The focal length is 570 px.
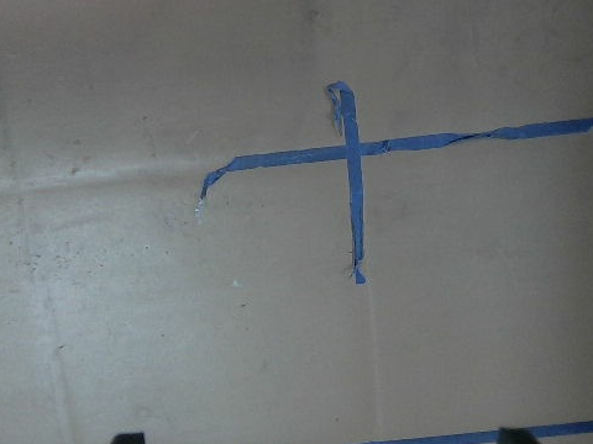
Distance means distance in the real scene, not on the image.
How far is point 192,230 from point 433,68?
0.213 m

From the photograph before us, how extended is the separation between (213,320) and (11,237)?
166 millimetres

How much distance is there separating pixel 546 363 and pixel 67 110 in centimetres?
41.6

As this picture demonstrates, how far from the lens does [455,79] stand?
1.386 feet

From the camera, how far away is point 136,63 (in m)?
0.414

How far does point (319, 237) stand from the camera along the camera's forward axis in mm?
438

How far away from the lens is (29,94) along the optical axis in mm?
415

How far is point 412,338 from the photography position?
45.3cm

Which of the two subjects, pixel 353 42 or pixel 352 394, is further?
pixel 352 394

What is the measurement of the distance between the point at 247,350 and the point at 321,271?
86mm

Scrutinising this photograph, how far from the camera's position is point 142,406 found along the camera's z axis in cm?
45.6

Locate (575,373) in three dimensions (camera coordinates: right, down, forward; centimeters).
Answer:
(22.2, 12.1, 46.2)

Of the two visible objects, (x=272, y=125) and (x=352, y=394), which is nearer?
(x=272, y=125)

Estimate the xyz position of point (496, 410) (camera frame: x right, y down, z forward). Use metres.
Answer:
(0.161, 0.152, 0.465)

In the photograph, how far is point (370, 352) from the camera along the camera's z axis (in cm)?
45.4

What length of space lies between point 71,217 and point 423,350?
0.292 meters

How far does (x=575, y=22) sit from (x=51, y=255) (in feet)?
1.382

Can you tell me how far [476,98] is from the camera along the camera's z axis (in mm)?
425

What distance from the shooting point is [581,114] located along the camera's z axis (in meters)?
0.429

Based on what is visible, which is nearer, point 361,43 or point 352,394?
point 361,43

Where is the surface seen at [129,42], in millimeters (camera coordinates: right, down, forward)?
(-120, -129, 411)
